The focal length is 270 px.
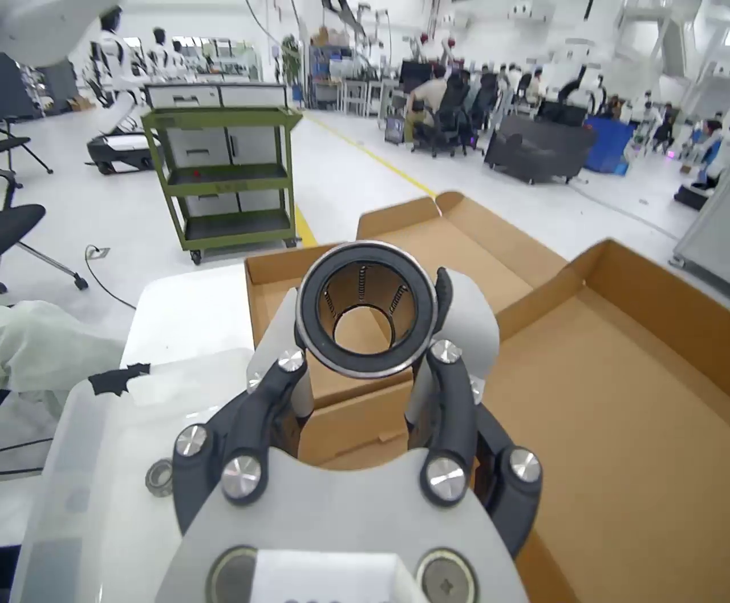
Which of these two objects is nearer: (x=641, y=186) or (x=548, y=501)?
(x=548, y=501)

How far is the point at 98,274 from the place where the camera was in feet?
4.676

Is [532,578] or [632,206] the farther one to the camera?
[632,206]

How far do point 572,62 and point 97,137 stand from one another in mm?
4554

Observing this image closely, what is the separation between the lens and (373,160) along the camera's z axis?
3.201 meters

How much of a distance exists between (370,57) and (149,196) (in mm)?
4835

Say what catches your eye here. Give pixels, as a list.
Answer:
- metal cylindrical bearing (365, 311)
- clear plastic tray (74, 435)

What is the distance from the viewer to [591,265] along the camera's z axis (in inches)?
10.61

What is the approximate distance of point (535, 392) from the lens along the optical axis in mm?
266

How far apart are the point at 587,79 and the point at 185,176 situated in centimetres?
354.6

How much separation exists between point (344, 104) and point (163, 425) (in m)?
6.003

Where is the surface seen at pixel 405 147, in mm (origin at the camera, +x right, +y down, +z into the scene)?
(709, -2091, 3916)

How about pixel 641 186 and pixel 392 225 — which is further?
pixel 641 186

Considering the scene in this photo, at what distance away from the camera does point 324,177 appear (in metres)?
2.656

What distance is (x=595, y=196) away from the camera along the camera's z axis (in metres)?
2.864

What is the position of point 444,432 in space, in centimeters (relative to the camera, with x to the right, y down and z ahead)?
(2.2, 3.5, 6.6)

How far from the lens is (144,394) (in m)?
0.313

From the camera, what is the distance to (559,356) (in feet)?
0.887
